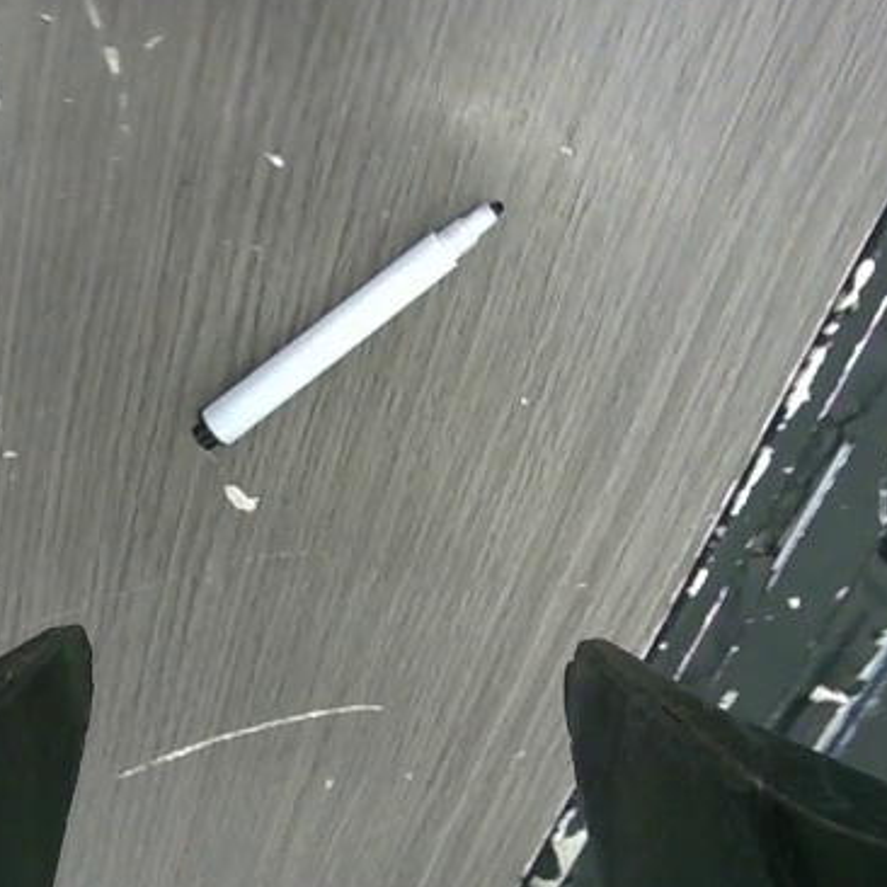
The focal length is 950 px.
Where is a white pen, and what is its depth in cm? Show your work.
Pixel: (432, 260)
Edge pixels: (198, 441), (501, 206)
Size in pixels = sqrt((501 - 198)**2 + (441 - 206)**2) = 383 px
Physical size ~ 8.4 cm
Depth = focal length * physical size / size in pixels = 950 * 8.4 / 383 = 20.8 cm
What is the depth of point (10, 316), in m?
0.22
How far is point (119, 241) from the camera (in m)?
0.21
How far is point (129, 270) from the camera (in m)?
0.21
